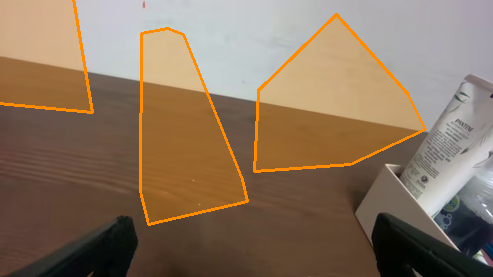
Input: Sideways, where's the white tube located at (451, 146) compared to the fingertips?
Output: right by 19.5 cm
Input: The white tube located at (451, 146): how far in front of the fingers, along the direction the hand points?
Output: 14.0 cm
